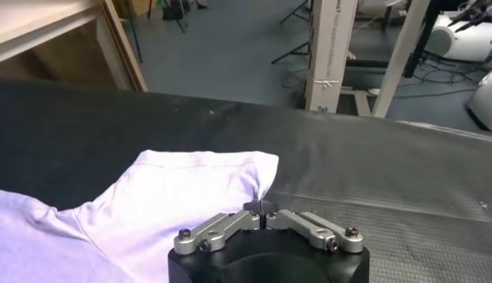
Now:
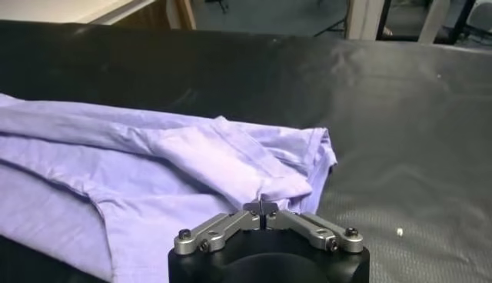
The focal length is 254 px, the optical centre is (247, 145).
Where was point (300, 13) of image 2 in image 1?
[263, 35]
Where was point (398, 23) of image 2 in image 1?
[359, 46]
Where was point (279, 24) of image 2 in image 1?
[241, 46]
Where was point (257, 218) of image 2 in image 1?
moved
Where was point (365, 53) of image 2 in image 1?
[352, 145]
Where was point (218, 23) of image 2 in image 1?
[177, 45]
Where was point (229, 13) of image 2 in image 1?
[187, 33]
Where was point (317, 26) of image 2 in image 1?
[280, 49]
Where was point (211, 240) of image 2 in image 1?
moved
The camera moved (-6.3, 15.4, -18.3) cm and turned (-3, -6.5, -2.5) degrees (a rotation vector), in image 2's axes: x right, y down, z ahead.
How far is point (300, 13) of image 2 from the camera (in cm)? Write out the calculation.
Same point in image 1: (263, 35)
Lens distortion: small
Corrected for the turn = (263, 35) rotated by (3, 6.5, 2.5) degrees = (298, 18)
Disparity in y = 18 - 13 = 5 px, too small to triangulate
Depth ≈ 283.8 cm
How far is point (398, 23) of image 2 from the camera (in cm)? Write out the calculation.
Same point in image 1: (359, 46)
Lens distortion: small
Corrected for the turn = (359, 46) rotated by (3, 6.5, 2.5) degrees = (403, 30)
Disparity in y = 30 - 23 = 7 px, too small to triangulate
Depth ≈ 237.7 cm
